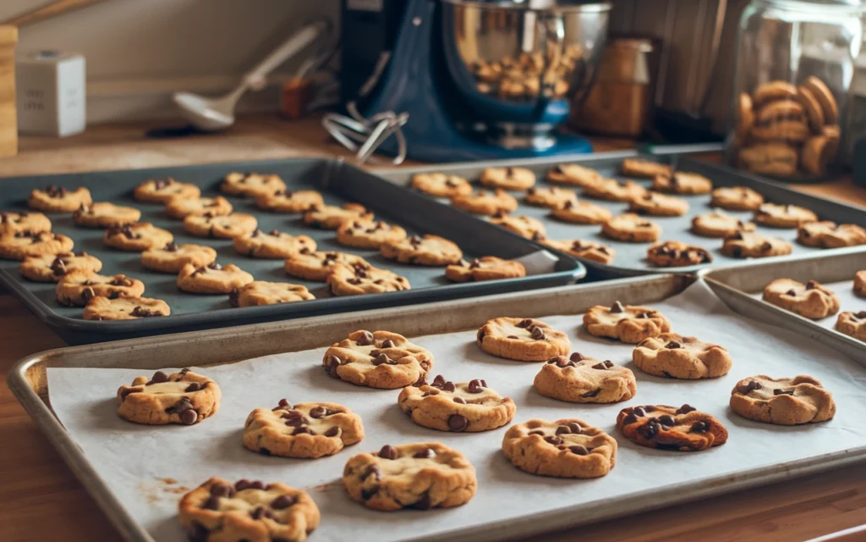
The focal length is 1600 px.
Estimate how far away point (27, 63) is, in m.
2.337
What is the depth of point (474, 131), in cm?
242.9
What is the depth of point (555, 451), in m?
1.486
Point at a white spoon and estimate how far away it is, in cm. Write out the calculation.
Location: (252, 80)
Endpoints: (189, 121), (328, 21)
Apparent size = sqrt((328 - 189)^2 + (121 - 21)^2) = 171 px
True size ≈ 27.0 cm
Distance from the camera = focal length * true size / apparent size = 1600 * 27.0 / 171 = 252.6 cm
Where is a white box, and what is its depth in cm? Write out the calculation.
Location: (51, 94)
Endpoints: (48, 51), (54, 135)
Apparent size = sqrt((54 - 48)^2 + (135 - 51)^2) = 84 px
True size ≈ 12.5 cm
Distance from the camera = focal length * true size / apparent size = 1600 * 12.5 / 84 = 238.1 cm
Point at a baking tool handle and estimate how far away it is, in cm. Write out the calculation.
Location: (287, 51)
Endpoints: (246, 83), (327, 20)
Apparent size = sqrt((327 - 246)^2 + (83 - 20)^2) = 103 px
True size ≈ 17.0 cm
Distance from the camera = focal length * true size / apparent size = 1600 * 17.0 / 103 = 264.1 cm
